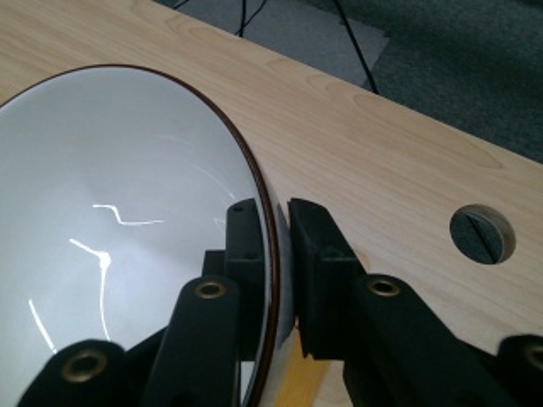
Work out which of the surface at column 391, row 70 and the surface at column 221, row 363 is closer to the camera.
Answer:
The surface at column 221, row 363.
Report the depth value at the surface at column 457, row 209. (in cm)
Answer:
30.4 centimeters.
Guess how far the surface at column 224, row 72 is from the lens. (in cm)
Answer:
34.9 centimeters.
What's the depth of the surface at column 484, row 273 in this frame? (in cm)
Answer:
28.6 centimeters.
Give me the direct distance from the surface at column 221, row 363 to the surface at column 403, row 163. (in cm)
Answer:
29.5 centimeters.
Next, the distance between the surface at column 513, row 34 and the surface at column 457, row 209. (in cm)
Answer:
127.9 centimeters.
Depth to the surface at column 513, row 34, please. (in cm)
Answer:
126.1 centimeters.
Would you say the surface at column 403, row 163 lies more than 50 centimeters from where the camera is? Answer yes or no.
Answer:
No.
